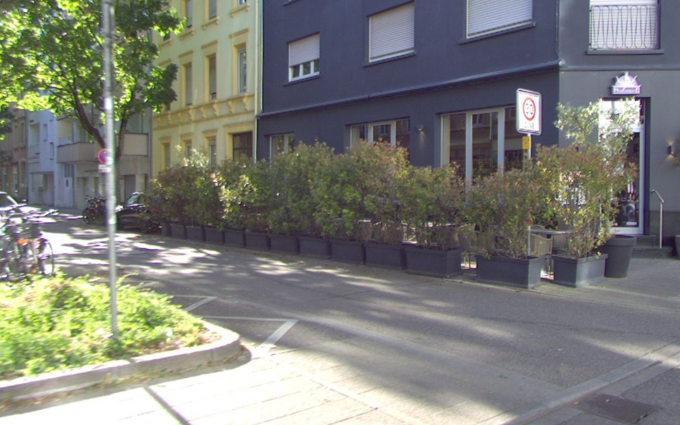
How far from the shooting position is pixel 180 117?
26.7 metres

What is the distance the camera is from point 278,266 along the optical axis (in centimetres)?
1127

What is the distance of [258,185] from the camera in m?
14.1

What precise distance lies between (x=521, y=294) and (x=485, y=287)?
0.74m

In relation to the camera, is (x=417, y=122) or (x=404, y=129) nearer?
(x=417, y=122)

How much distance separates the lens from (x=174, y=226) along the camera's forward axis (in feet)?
60.9

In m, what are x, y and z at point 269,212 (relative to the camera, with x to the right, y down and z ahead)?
(-1.67, 0.00, 13.77)

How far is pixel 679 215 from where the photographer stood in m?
12.3

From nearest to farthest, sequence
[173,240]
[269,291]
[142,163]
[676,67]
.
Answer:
[269,291]
[676,67]
[173,240]
[142,163]

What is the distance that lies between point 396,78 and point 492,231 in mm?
8269

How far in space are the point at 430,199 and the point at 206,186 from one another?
7.42 meters

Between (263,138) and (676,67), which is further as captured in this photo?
(263,138)

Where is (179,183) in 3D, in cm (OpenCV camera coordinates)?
(-499, -88, 1798)

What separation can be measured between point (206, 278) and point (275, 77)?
1243 cm

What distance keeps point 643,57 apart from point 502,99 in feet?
9.99

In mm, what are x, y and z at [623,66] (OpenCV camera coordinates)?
(6043, -2996, 12213)

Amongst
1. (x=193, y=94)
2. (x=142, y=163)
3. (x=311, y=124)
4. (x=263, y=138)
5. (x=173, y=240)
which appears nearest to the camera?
(x=173, y=240)

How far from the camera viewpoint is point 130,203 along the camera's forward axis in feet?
70.2

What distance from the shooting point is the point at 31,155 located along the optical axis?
48.5 meters

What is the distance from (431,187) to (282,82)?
1203 centimetres

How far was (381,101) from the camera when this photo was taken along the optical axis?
16.6 metres

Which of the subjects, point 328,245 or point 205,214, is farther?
point 205,214

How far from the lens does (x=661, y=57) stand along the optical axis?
479 inches
